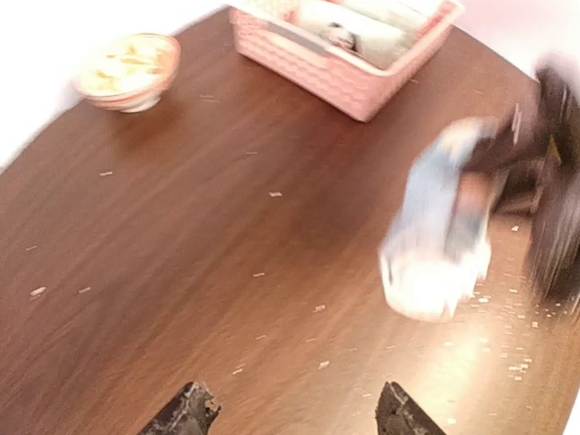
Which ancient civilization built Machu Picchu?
Machu Picchu was built by the Inca in the 15th century.
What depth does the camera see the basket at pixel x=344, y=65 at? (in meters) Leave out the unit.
0.305
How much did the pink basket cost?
Can't tell from the photo.
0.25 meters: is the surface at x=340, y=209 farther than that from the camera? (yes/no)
Yes
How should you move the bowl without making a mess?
Grip it gently and keep it level so its contents don't spill.
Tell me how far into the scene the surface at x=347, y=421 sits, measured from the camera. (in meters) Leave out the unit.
0.231
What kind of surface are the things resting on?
A dark brown, wood-look tabletop.
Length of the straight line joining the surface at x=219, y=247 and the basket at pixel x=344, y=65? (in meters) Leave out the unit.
0.211
